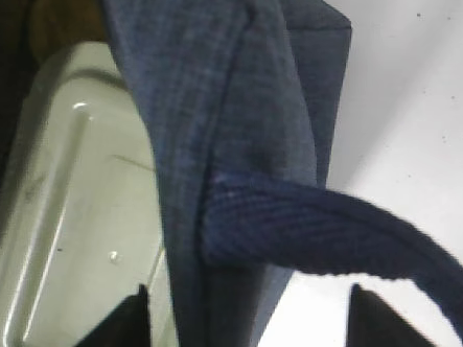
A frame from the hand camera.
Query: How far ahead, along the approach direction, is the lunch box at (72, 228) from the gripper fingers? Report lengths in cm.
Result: 7.4 cm
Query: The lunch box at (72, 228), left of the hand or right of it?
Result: Left
